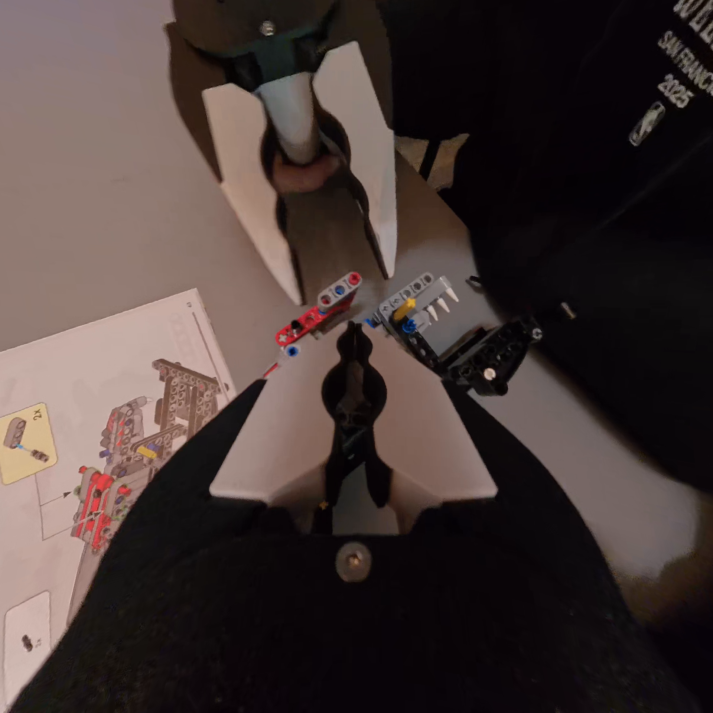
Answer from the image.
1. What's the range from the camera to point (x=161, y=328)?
Roughly 19.4 centimetres from the viewpoint.
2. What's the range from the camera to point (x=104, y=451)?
Roughly 16.6 centimetres from the viewpoint.
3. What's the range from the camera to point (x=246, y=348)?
Roughly 19.6 centimetres from the viewpoint.
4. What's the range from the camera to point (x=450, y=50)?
Roughly 21.8 centimetres from the viewpoint.
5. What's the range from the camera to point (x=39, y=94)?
Roughly 24.6 centimetres from the viewpoint.
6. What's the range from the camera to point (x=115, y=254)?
Roughly 20.7 centimetres from the viewpoint.
